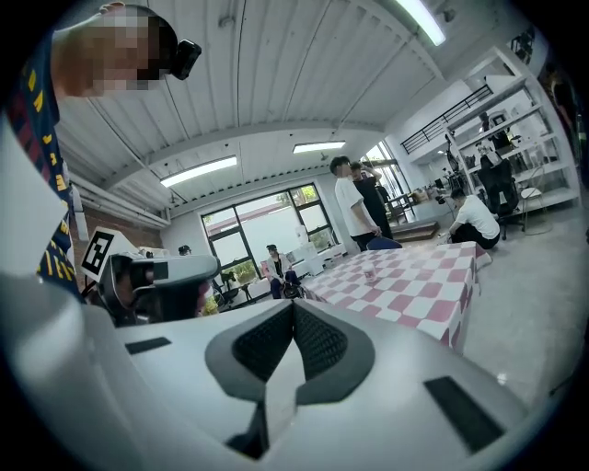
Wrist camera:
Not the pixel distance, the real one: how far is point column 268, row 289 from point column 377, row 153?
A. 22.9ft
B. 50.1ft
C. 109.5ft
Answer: A
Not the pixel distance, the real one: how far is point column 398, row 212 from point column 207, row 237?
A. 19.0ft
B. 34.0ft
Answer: A
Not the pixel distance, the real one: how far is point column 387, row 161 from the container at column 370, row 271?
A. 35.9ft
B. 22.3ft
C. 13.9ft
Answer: B
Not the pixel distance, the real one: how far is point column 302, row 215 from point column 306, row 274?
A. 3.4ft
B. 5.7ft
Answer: B
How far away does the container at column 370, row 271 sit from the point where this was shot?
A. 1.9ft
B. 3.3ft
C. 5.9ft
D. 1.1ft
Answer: A
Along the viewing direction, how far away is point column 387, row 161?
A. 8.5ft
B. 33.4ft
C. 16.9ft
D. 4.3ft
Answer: C
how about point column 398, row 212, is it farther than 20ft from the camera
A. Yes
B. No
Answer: B
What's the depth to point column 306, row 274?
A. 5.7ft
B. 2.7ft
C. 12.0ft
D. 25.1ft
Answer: C
